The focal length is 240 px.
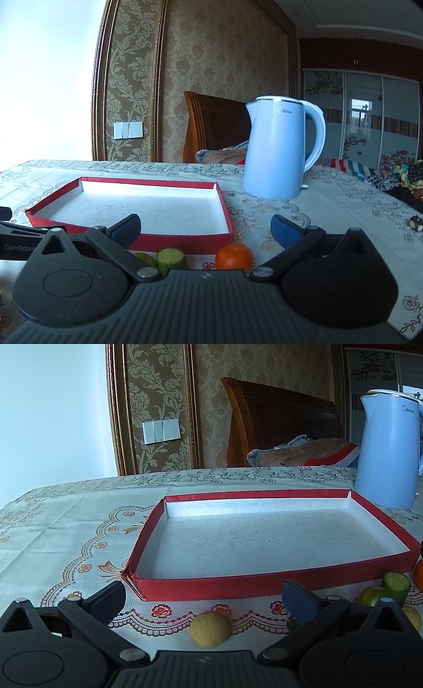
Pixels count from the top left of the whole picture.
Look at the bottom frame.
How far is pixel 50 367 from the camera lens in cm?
60.7

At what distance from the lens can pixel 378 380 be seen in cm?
250.9

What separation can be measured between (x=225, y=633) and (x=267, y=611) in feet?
0.167

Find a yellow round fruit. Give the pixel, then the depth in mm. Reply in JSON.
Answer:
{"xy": [210, 629], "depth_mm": 163}

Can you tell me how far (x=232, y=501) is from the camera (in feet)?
1.222

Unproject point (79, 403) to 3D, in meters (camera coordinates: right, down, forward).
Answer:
(-0.473, -0.410, 0.722)

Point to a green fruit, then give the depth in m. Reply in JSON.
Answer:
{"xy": [373, 596], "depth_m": 0.163}

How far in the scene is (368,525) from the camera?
1.043 ft

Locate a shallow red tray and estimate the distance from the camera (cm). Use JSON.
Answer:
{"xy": [223, 586], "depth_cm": 20.1}

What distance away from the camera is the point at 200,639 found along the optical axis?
161mm

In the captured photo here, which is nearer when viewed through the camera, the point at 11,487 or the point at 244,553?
the point at 244,553

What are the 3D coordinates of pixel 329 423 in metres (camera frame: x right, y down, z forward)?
(1.201, -0.943, 2.144)

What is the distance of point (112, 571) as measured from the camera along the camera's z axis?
25.9cm

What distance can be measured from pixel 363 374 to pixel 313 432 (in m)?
2.127

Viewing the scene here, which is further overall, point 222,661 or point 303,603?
point 303,603

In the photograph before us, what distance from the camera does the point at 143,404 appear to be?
0.866 metres

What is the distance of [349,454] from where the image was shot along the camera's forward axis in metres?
1.520

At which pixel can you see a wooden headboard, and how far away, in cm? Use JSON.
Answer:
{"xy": [275, 415], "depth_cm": 141.3}

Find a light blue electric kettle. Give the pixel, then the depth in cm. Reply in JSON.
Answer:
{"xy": [391, 448], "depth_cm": 36.4}

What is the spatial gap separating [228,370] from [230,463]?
54.1cm

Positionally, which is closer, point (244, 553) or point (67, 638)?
point (67, 638)

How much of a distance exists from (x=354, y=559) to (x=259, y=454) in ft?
3.410
